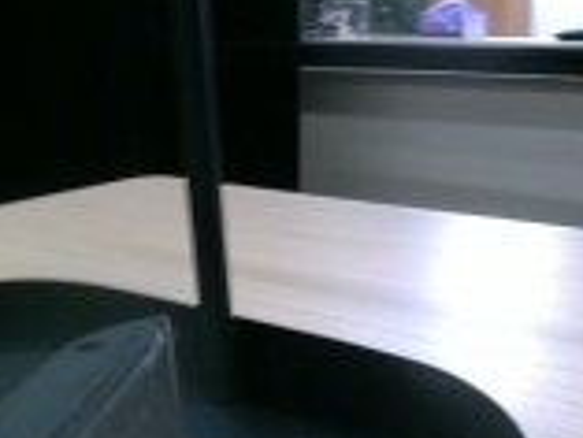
Tell me the distance from the viewpoint to the spot at pixel (12, 417). I need it in m. Answer in a sentence.
The depth of the spot at pixel (12, 417) is 0.08m.
How long would a straight line from the spot at pixel (358, 1) to the spot at pixel (87, 90) be (m)? Answer in a sentence.
The estimated distance from the spot at pixel (87, 90) to the spot at pixel (358, 1) is 1.09m.
Estimate the extra distance from the camera to the spot at pixel (358, 1) compared with the spot at pixel (232, 220). I need it in m. Answer in a sentence.
Seen from the camera, the spot at pixel (358, 1) lies further off than the spot at pixel (232, 220) by about 1.49m.
Is the spot at pixel (87, 90) more than 0.7m from where the picture was taken? Write 1 for yes and 0 for no.
1
How far apart, point to point, are the spot at pixel (317, 42) and the spot at pixel (373, 20) (m)? Answer in a sentence.
The segment joining the spot at pixel (317, 42) and the spot at pixel (373, 20) has a length of 0.42m.
Tell me if the spot at pixel (547, 16) is nearer to the camera than 1.6m. Write 1 for yes and 0 for no.
0
